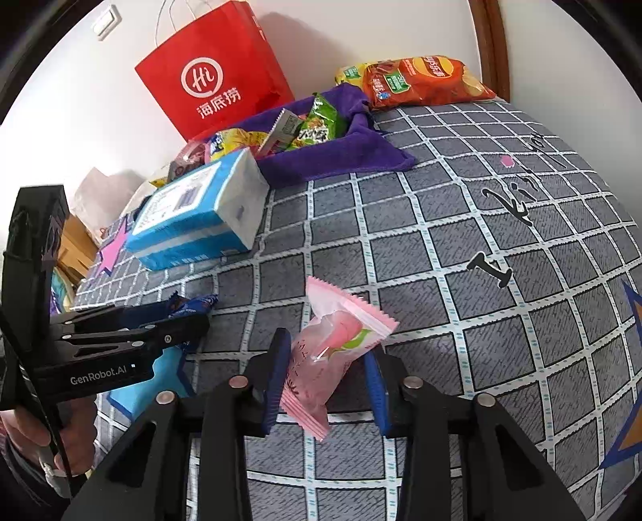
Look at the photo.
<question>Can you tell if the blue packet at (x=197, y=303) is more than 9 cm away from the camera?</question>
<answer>Yes.</answer>
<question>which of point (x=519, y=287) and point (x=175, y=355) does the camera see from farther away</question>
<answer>Point (x=175, y=355).</answer>
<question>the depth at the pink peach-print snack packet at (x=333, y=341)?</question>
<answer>About 10.7 cm.</answer>
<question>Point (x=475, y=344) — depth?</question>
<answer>About 10.7 cm.</answer>
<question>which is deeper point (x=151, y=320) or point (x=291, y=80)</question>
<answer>Point (x=291, y=80).</answer>
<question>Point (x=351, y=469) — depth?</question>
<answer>About 9.5 cm.</answer>
